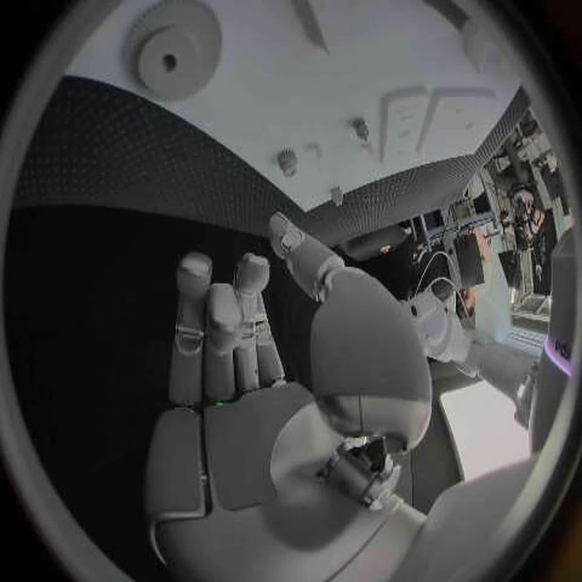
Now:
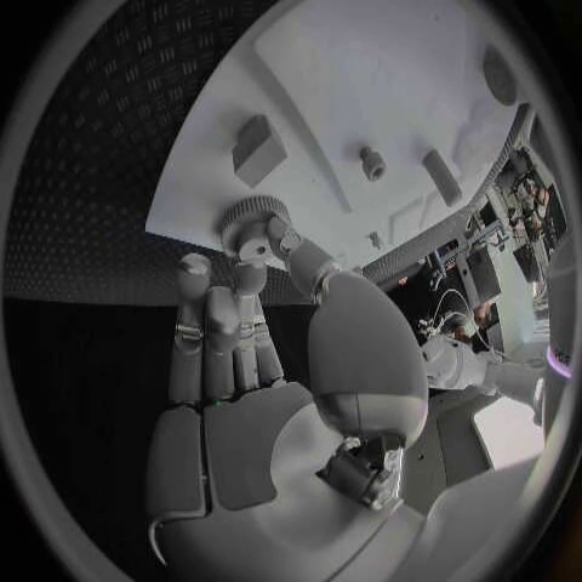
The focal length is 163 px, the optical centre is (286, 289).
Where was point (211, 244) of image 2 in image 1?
[119, 79]
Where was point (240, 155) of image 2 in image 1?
moved
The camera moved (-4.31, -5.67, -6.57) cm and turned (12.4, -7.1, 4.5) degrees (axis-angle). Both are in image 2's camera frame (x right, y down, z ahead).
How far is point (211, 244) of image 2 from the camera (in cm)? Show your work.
Match in image 1: (119, 79)
Lens distortion: too large to triangulate
Depth ≈ 13.2 cm
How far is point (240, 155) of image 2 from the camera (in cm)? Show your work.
Match in image 1: it moved, so can't triangulate
Depth ≈ 5.8 cm
